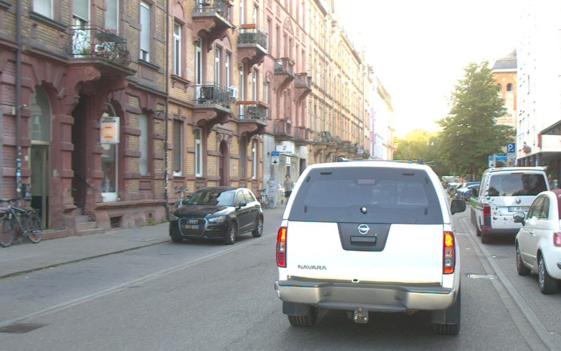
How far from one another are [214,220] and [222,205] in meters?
0.68

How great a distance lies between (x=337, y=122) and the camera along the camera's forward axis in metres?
69.2

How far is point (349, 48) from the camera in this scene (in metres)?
78.6

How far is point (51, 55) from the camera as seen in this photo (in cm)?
1788

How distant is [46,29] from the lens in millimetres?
18001

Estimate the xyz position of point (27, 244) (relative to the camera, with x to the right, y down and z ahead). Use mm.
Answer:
(-5882, 1525, 16434)

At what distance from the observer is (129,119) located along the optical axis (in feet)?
74.8

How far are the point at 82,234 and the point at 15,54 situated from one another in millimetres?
4953

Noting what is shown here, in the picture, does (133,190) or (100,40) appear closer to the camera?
(100,40)

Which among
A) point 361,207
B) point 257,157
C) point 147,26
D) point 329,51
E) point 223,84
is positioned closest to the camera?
point 361,207

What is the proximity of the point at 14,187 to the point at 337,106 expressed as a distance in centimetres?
5425

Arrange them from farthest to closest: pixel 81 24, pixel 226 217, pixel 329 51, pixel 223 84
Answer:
pixel 329 51 → pixel 223 84 → pixel 81 24 → pixel 226 217

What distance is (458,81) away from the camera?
220 feet

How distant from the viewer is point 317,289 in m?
6.48

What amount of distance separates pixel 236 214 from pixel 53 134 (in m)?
5.33

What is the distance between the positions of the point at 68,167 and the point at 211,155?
1257 cm

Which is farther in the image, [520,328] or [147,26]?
[147,26]

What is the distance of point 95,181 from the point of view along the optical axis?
20.6 meters

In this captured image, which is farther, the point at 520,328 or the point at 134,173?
the point at 134,173

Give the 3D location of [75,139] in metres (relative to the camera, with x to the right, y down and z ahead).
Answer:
(-5.97, -1.01, 20.62)

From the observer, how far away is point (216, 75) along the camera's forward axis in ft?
107

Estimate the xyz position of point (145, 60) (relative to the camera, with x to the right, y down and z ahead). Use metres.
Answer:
(-4.61, -3.74, 24.13)

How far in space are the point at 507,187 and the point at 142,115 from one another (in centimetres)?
1272
